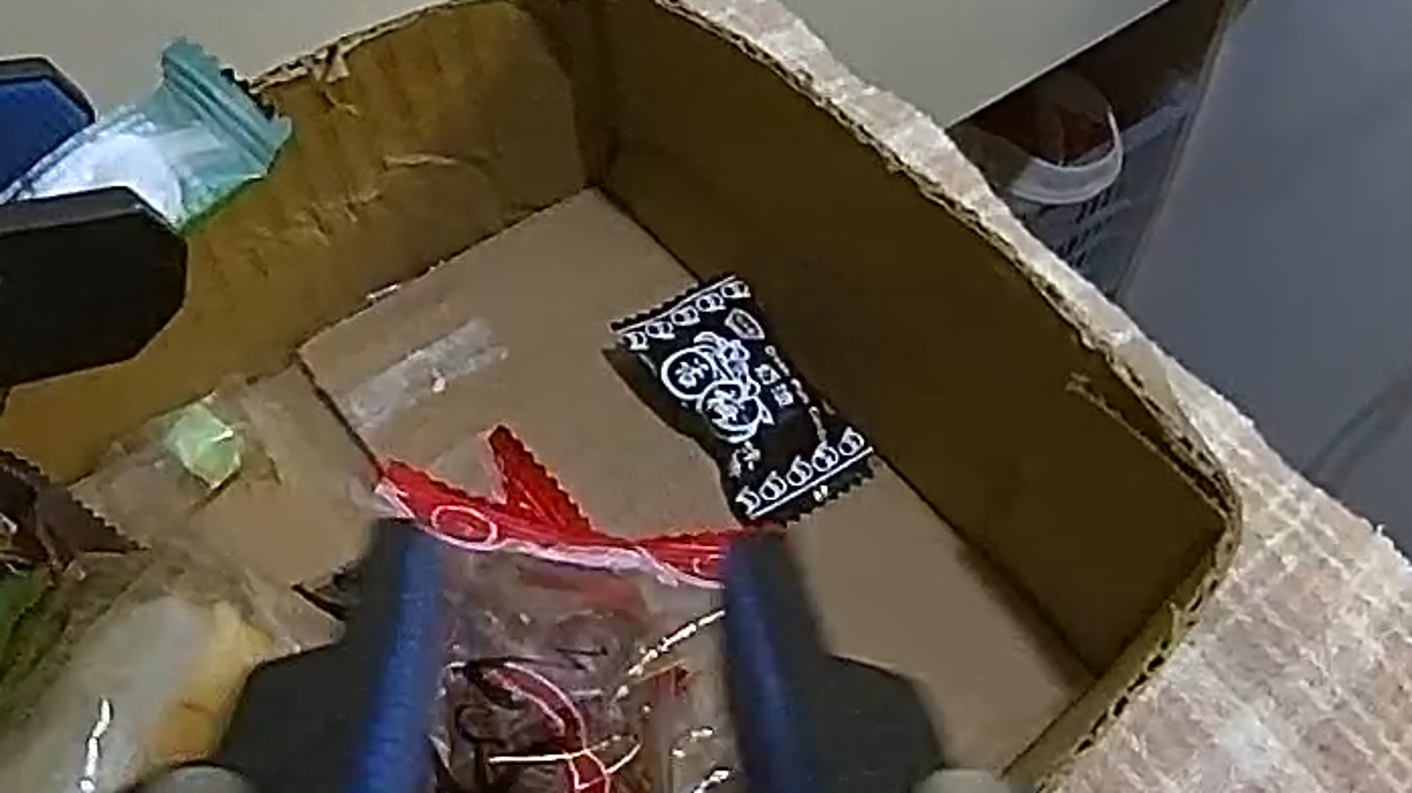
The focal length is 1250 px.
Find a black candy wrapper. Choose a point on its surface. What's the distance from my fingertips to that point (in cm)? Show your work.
Where the fingertips would meet: at (576, 594), depth ~ 12.9 cm
Black candy wrapper: at (745, 399), depth ~ 22.7 cm
Ahead = object depth - fingertip depth = 22.7 - 12.9 = 9.8 cm
Right of the fingertips ~ 3.2 cm
Down from the fingertips ~ -0.9 cm
Total distance = sqrt(ahead**2 + right**2 + down**2) = sqrt(9.8**2 + 3.2**2 + (-0.9)**2) = 10.3 cm
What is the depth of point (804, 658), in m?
0.096
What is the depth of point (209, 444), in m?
0.237
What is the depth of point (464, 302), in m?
0.259
